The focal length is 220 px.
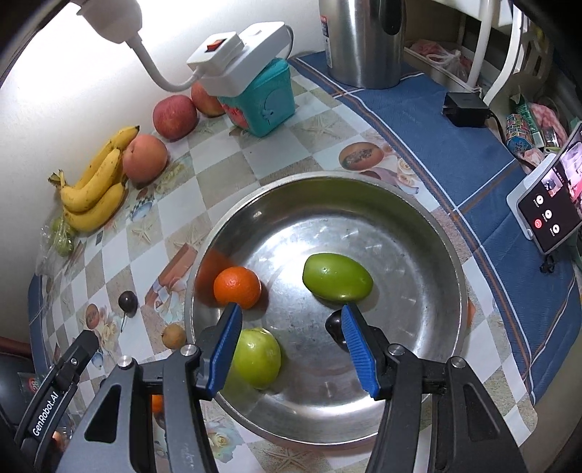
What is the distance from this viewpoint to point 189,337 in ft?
0.549

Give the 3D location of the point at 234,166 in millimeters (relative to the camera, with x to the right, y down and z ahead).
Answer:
(-67, -101, 251)

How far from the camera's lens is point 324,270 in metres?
0.163

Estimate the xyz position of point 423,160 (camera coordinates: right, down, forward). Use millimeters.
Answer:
(154, -103, 208)

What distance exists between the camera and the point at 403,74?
0.263 metres

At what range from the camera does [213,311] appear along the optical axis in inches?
7.48

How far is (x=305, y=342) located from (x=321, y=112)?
27.5cm

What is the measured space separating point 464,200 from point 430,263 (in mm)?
99

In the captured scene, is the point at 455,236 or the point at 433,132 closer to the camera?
the point at 455,236

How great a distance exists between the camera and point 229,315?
10.3 cm

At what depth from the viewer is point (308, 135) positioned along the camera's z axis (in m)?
0.246

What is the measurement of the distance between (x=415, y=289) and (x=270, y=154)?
212mm

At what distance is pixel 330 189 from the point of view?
19.3 cm

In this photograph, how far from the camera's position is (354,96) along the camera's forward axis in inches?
10.09

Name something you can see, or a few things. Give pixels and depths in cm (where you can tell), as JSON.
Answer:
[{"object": "steel bowl", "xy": [328, 182], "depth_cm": 18.9}, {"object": "teal box", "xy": [261, 106], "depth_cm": 21.2}, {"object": "phone", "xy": [548, 206]}, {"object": "dark fruit", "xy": [335, 325]}, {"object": "green apple", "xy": [256, 358], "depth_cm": 15.3}, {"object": "oval green fruit", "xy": [337, 277], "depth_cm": 16.1}]

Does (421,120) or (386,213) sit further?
(421,120)

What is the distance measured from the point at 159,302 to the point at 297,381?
172mm
